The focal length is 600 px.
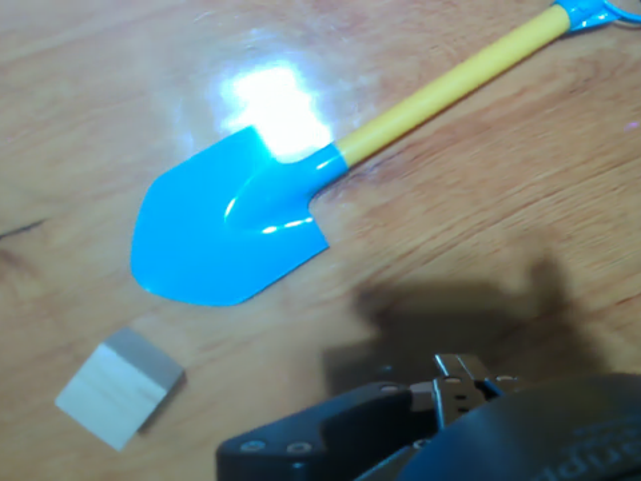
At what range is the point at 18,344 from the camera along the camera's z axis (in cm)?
42.0

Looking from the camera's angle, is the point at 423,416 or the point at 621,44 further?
the point at 621,44

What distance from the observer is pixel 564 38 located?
0.412 m

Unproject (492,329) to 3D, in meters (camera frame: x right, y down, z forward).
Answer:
(0.123, 0.064, 0.426)

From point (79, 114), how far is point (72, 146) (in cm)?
2.1

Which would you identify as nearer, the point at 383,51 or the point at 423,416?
the point at 423,416

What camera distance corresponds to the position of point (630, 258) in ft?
1.390

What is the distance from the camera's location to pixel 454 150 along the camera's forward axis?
416mm

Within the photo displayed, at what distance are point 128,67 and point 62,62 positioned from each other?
4.2cm

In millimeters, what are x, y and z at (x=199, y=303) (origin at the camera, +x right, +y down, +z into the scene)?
(-79, 42, 402)

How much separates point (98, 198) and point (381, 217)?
19.0 cm

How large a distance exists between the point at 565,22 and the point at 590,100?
6.0cm

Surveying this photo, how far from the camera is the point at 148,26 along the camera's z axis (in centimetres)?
40.6

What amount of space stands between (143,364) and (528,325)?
0.864ft

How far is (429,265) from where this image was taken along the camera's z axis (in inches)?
16.61

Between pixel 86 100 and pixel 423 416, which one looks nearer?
pixel 423 416

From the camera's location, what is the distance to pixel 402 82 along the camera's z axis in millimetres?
412

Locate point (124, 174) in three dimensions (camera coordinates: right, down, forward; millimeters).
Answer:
(-130, -44, 413)

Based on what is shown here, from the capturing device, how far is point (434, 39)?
0.410 m

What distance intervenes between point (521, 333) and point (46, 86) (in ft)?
1.193

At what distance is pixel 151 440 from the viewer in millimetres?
428
